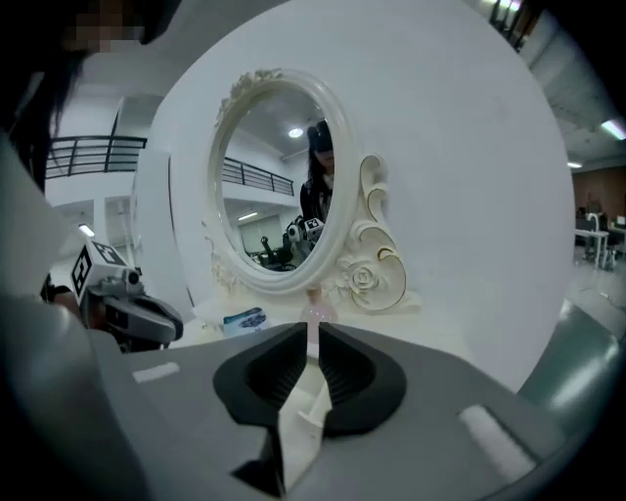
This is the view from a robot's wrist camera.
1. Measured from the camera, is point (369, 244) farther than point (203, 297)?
No.
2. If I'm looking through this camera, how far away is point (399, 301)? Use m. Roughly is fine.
0.26 m.
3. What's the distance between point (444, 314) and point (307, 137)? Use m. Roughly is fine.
0.50 m.
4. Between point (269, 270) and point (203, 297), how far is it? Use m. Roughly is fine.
0.63 m.
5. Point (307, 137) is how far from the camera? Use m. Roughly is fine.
0.30 m.
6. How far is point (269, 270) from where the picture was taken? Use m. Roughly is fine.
0.43 m.
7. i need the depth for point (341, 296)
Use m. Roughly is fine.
0.32 m.
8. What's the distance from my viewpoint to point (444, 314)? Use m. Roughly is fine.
0.23 m.
